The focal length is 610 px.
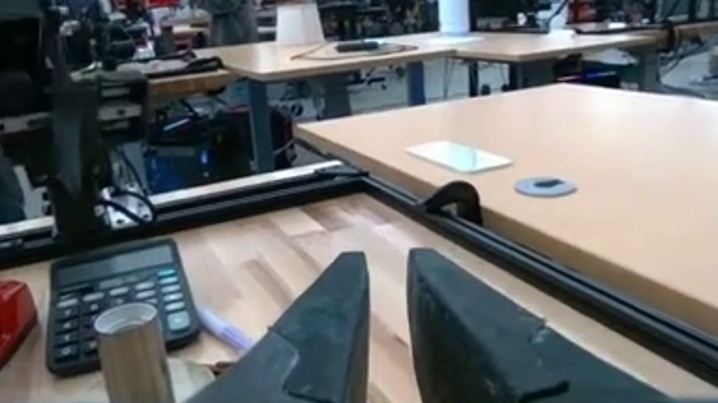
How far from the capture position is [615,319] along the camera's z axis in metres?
0.470

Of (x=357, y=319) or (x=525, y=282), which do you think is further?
(x=525, y=282)

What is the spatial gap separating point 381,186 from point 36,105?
1.576 feet

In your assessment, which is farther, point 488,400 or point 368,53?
point 368,53

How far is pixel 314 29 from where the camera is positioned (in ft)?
10.855

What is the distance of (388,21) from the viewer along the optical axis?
15.314 ft

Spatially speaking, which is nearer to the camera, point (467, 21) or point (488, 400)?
point (488, 400)

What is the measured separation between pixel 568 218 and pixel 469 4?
10.736 ft

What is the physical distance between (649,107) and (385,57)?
1.383 m

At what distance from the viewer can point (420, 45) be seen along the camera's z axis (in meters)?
2.815

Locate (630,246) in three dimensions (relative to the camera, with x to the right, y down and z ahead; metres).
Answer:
(0.259, 0.043, 0.596)

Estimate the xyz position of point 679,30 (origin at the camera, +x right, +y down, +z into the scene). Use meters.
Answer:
(1.567, -0.837, 3.019)

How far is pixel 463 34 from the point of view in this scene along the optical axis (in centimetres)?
360.2

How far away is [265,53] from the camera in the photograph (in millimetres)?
2954

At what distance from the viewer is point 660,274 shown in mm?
537

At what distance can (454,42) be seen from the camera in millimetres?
3038

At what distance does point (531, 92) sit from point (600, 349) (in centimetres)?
108.9
